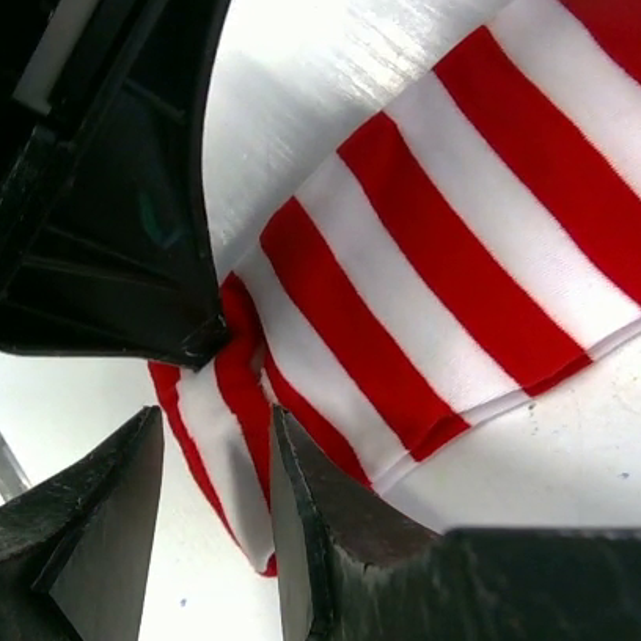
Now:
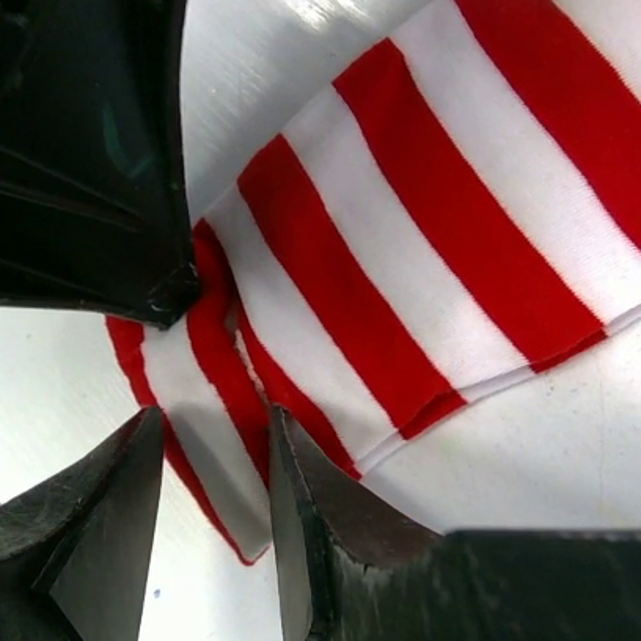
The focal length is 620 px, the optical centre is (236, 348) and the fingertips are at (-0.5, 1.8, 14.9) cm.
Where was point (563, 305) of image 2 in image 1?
[546, 334]
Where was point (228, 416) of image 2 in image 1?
[248, 443]
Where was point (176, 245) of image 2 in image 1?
[206, 302]
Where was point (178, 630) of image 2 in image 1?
[201, 638]
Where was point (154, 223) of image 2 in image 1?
[186, 284]
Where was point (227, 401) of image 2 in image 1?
[246, 429]
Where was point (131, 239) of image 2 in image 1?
[166, 295]
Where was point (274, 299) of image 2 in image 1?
[294, 339]
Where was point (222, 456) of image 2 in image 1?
[243, 478]
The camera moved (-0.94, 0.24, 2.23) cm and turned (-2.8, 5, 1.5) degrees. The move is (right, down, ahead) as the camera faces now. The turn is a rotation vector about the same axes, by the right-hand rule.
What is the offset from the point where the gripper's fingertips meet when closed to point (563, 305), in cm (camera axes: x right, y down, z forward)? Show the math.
Match in image 1: (546, 334)
Lens distortion: small
Without the rotation = (546, 334) rotated by (2.8, -5, -1.5) degrees = (481, 298)
Shift in x = 481 − 563 = -82 px
Pixels from centre = 481 − 236 = 245 px
Depth = (focal length × move right − pixels from centre × move ahead) ÷ shift = (620 × (-0.94) − 245 × 2.23) ÷ (-82) = (-582.8 − 546.35) ÷ (-82) = -1129.15 ÷ (-82) = 13.8 cm
Right of the camera = (x − centre x) × depth ÷ focal length = (563 − 236) × 13.8 ÷ 620 = 7.3 cm
Down from the camera = (y − centre y) × depth ÷ focal length = (305 − 348) × 13.8 ÷ 620 = -1.0 cm
Offset = (right, down, depth) − fingertips = (7.3, -1.0, 13.8) − (-0.5, 1.8, 14.9) = (7.8, -2.8, -1.1) cm
Between the fingers? no
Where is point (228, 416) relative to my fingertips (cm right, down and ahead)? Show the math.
Match in image 1: (248, 443)
Lens distortion: small
Without the rotation = (248, 443) rotated by (2.8, -5, -1.5) degrees = (196, 413)
Shift in x = 196 − 228 = -32 px
Pixels from centre = 196 − 236 = -40 px
Depth = (focal length × move right − pixels from centre × move ahead) ÷ shift = (620 × (-0.94) − (-40) × 2.23) ÷ (-32) = (-582.8 − (-89.2)) ÷ (-32) = -493.6 ÷ (-32) = 15.4 cm
Right of the camera = (x − centre x) × depth ÷ focal length = (228 − 236) × 15.4 ÷ 620 = -0.2 cm
Down from the camera = (y − centre y) × depth ÷ focal length = (416 − 348) × 15.4 ÷ 620 = 1.7 cm
Offset = (right, down, depth) − fingertips = (-0.2, 1.7, 15.4) − (-0.5, 1.8, 14.9) = (0.3, -0.1, 0.5) cm
Between the fingers? yes
